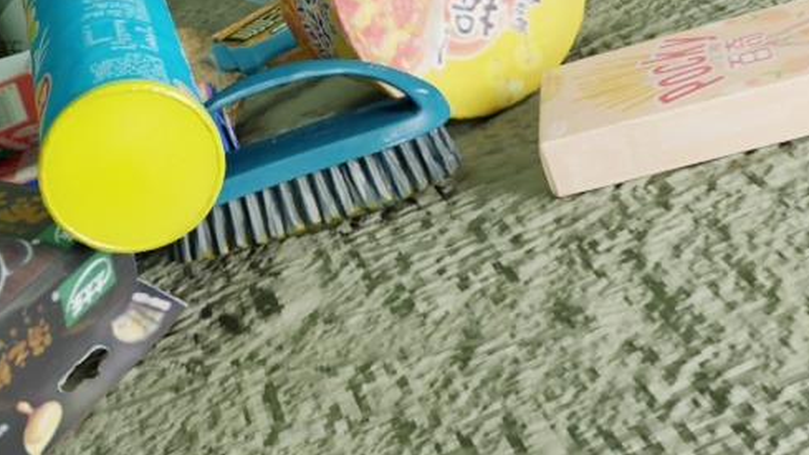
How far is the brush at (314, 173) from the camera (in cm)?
67.0
